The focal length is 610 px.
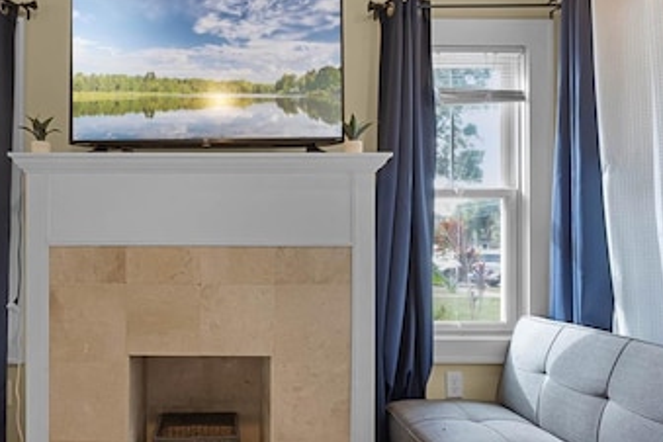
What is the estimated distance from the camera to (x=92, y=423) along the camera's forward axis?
7.46 ft

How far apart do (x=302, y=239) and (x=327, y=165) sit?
0.31 metres

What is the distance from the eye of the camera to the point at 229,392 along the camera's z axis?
2.77 m

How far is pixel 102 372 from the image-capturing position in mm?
2293

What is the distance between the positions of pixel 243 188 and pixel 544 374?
4.65ft

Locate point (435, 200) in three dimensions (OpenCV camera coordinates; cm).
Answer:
(47, -9, 304)

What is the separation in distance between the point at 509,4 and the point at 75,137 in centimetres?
209

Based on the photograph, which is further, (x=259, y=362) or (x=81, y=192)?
(x=259, y=362)

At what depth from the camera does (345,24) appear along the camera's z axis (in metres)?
2.95

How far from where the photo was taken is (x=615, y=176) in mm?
2497

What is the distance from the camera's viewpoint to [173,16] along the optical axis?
8.70 feet

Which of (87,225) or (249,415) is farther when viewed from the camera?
(249,415)

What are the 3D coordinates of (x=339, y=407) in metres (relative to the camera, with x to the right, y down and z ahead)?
(0.02, 0.75, 2.46)

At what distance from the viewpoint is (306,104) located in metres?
2.76

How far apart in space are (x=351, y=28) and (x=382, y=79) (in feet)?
0.98

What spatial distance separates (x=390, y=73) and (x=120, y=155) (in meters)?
1.27

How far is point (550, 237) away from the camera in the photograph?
10.1 ft

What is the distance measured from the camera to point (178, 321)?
2354 millimetres

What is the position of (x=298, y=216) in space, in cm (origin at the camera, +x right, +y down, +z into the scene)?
(-14, -2, 246)

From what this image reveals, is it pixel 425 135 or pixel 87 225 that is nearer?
pixel 87 225

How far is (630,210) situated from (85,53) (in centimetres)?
224
